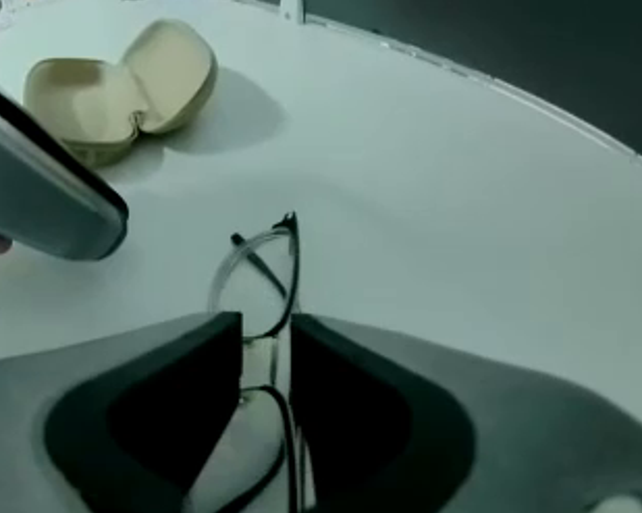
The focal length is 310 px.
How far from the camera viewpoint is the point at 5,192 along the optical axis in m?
0.067

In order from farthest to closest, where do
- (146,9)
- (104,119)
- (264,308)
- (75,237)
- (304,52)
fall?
(146,9), (304,52), (104,119), (264,308), (75,237)

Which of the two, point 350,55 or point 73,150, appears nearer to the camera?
point 73,150

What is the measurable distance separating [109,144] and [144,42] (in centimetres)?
15.8

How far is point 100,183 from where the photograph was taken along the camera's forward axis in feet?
0.396

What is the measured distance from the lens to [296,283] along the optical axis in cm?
15.4

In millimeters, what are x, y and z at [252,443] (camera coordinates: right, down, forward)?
(-23, 72, 116)

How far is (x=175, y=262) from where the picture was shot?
5.90 inches

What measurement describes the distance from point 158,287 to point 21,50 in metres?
0.527

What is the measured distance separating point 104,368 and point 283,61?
1.106ft

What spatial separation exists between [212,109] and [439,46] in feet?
0.894

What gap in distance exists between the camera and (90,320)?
0.413 ft

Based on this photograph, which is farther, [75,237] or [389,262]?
[389,262]

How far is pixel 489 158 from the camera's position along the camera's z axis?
0.227m

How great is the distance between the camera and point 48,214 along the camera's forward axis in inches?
3.15

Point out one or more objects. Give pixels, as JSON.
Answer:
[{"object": "dark panel", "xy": [576, 1]}]

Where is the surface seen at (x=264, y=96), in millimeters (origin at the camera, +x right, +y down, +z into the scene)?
(-48, -140, 248)

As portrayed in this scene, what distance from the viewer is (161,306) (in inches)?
5.38
